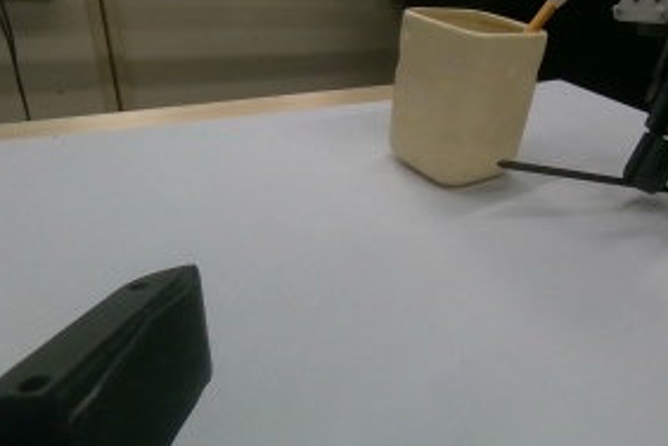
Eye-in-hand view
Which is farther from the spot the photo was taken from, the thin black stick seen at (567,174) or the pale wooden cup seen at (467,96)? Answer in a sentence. Of the thin black stick seen at (567,174) and the pale wooden cup seen at (467,96), the more distant from the viewpoint is the thin black stick.
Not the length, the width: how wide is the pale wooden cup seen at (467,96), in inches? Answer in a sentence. The width across the pale wooden cup seen at (467,96) works out to 3.8 inches.
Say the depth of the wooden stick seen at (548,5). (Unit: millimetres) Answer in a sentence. The wooden stick seen at (548,5) sits 351 millimetres from the camera.
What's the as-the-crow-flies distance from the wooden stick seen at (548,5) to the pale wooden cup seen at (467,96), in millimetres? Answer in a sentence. The Euclidean distance from the wooden stick seen at (548,5) to the pale wooden cup seen at (467,96) measures 88 millimetres.
